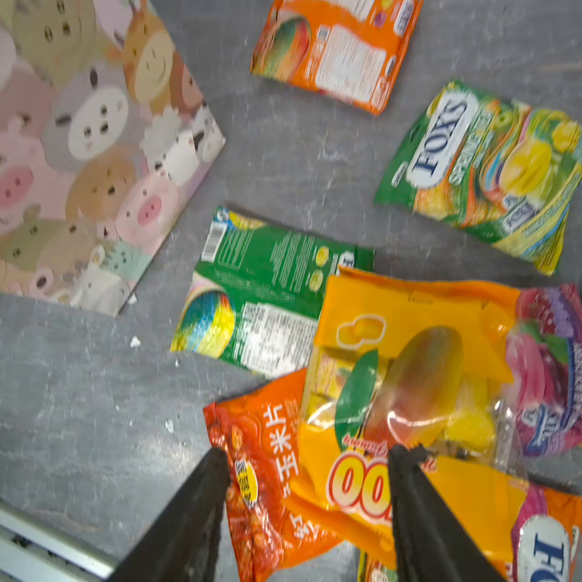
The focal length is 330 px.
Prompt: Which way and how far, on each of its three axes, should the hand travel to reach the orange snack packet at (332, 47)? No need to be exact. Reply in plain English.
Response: I'd say 3 cm to the right, 13 cm up and 33 cm forward.

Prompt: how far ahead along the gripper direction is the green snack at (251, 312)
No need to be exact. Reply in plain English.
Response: About 18 cm along the axis.

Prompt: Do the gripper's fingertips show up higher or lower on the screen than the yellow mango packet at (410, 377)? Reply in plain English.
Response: The gripper's fingertips are lower in the 2D image.

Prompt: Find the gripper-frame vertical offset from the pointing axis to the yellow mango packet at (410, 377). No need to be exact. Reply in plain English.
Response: The up/down offset of the yellow mango packet at (410, 377) from the tool axis, in gripper coordinates, is 5 cm down.

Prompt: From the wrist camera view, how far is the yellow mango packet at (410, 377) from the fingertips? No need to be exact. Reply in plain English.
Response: Close to 12 cm.

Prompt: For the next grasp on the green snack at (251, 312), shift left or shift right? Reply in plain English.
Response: Should be left.

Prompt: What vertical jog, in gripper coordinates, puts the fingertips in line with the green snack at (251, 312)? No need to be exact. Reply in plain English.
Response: The TCP, moving up or down in the end effector's frame to center on the green snack at (251, 312), needs to go 7 cm down.

